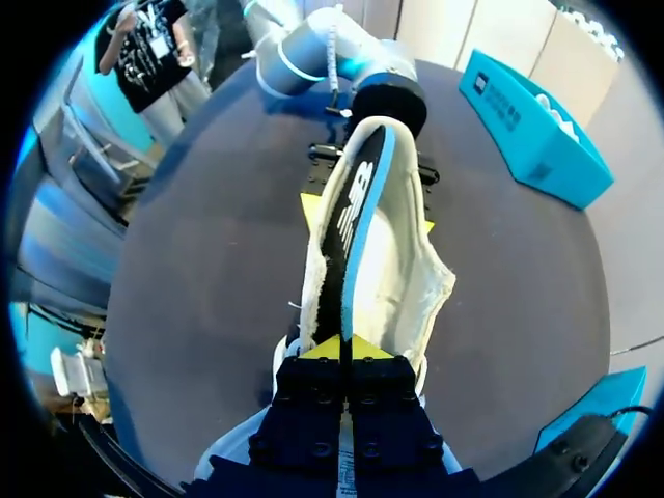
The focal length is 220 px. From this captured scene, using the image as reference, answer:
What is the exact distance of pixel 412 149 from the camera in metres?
0.129

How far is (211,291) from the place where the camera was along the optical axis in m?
0.194

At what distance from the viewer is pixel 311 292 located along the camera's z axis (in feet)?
0.397

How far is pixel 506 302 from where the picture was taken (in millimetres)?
204

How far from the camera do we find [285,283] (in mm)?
203

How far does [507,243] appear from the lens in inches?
9.19

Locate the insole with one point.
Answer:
[352, 218]

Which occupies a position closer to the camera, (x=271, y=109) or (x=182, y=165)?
(x=182, y=165)

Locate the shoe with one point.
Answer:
(415, 271)

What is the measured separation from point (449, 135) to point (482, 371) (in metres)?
0.358

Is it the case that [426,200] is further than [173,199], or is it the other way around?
[173,199]

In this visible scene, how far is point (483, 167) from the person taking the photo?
284 millimetres

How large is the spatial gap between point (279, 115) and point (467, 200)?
324mm

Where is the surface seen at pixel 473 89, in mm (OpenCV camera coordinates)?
(307, -401, 347)

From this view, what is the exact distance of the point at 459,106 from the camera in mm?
361

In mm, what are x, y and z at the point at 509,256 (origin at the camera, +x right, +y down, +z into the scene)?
(211, 2, 226)

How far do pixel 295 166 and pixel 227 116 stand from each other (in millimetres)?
226

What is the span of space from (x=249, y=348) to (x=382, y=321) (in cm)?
12.6

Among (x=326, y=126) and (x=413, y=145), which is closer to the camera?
(x=413, y=145)
